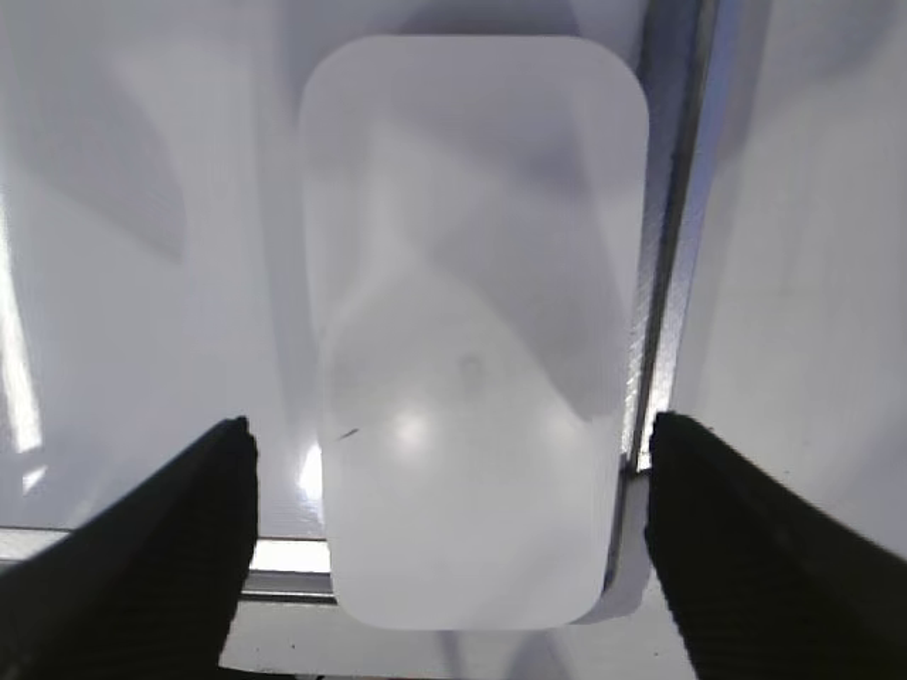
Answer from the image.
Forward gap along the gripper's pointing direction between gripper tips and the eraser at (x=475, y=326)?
Around 1.7 cm.
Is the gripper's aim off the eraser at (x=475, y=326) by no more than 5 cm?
Yes.
